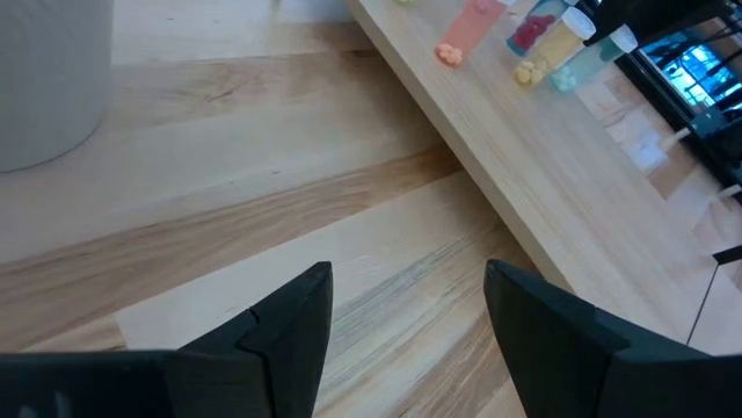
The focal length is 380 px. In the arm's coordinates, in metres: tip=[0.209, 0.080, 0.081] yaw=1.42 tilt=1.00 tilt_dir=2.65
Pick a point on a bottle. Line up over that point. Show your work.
Bottle: pixel (619, 44)
Spot straight below the gripper: (302, 347)
Offset right in the picture ≈ 0.192 m
Offset up in the picture ≈ 0.222 m
Picture right, in the arm's axes = (cos(yaw), sin(yaw)) = (cos(1.42), sin(1.42)) = (0.150, 0.989)
Picture up, in the arm's axes = (-sin(yaw), cos(yaw)) = (-0.989, 0.150)
Move = offset right × picture right + offset up × picture up = 0.192 × (0.150, 0.989) + 0.222 × (-0.989, 0.150) = (-0.191, 0.223) m
Target = tip + move = (0.209, 0.080) + (-0.191, 0.223) = (0.018, 0.303) m
Length of the move = √((-0.191)² + 0.223²) = 0.294 m
Lined up already (within 0.02 m)? 0.294 ≥ 0.02, so no
